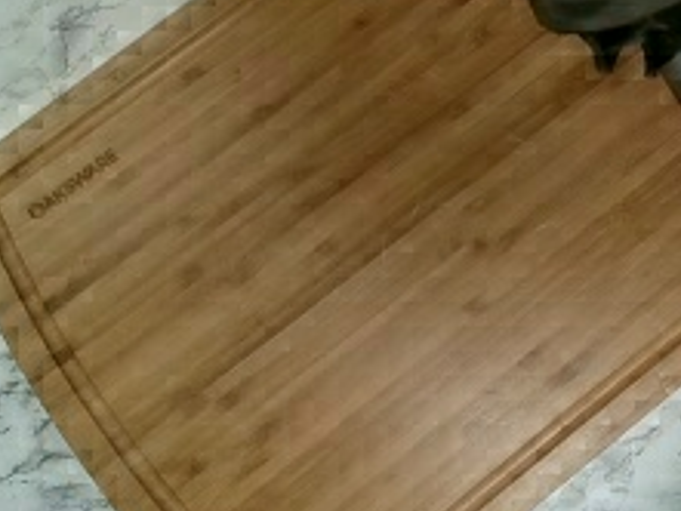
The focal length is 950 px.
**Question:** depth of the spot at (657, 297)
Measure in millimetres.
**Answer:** Somewhere near 430 mm.

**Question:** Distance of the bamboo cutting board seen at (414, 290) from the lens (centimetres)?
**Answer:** About 44.8 cm.

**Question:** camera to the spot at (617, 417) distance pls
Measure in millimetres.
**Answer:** I'd estimate 426 mm.

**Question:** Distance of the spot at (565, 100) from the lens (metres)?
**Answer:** 0.449 m from the camera.

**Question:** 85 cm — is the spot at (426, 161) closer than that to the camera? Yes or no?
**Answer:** Yes

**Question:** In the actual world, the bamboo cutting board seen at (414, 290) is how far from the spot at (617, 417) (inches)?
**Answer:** approx 4.3 in

